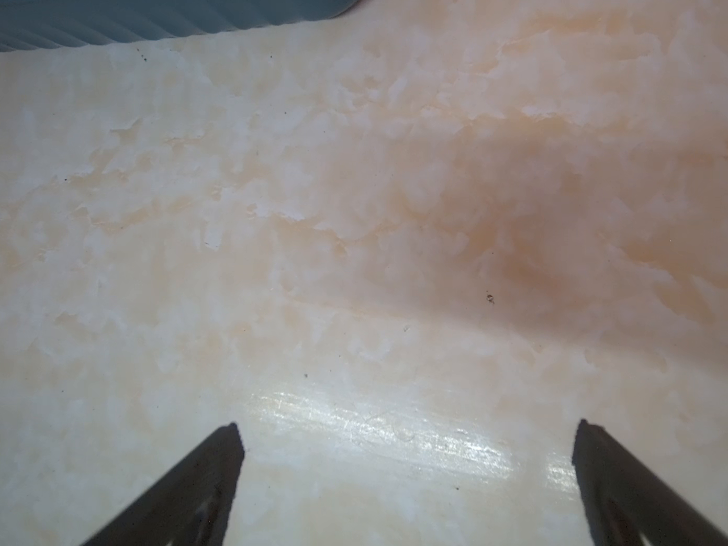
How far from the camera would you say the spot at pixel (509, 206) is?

179 mm

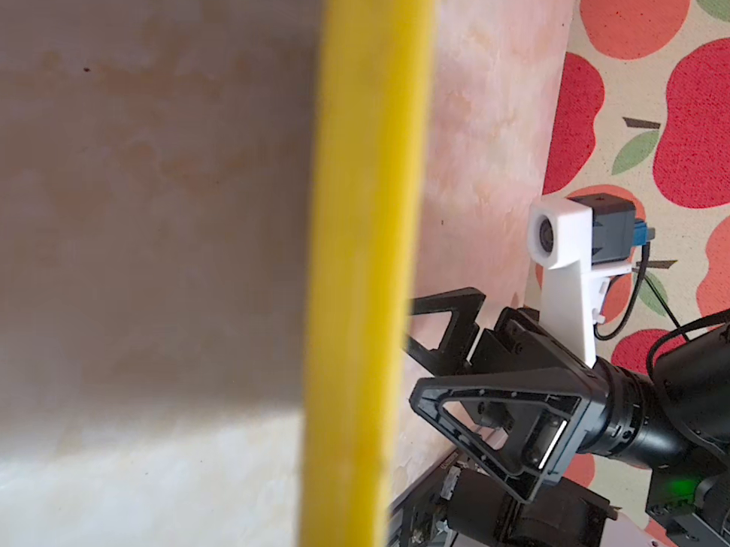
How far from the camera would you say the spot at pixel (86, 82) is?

156 mm

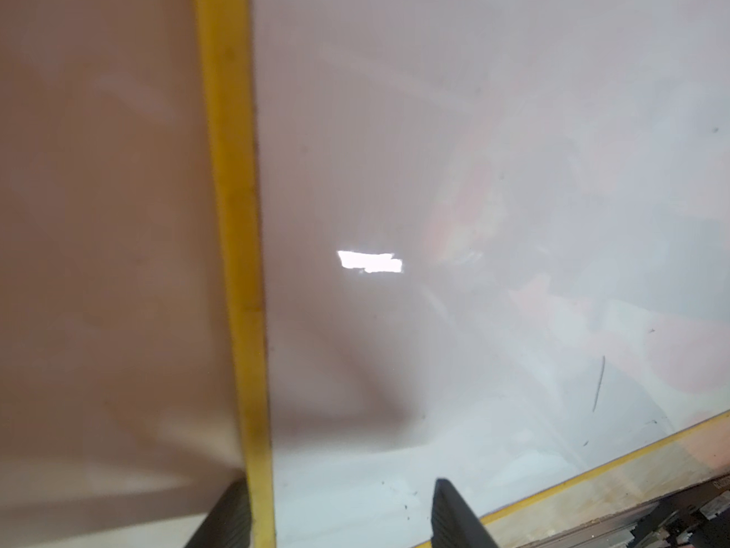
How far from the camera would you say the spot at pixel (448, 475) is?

129 mm

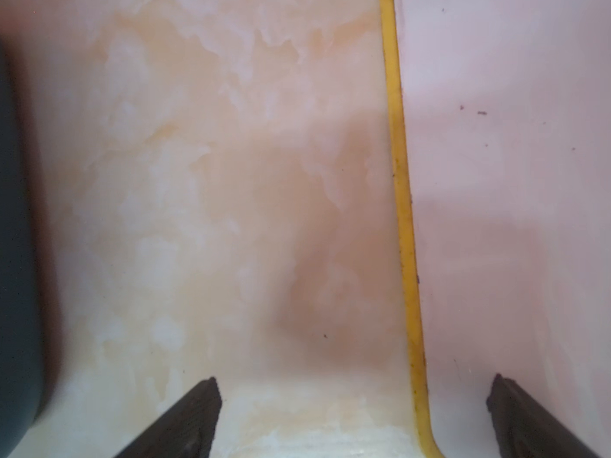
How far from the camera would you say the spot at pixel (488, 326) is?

95 mm

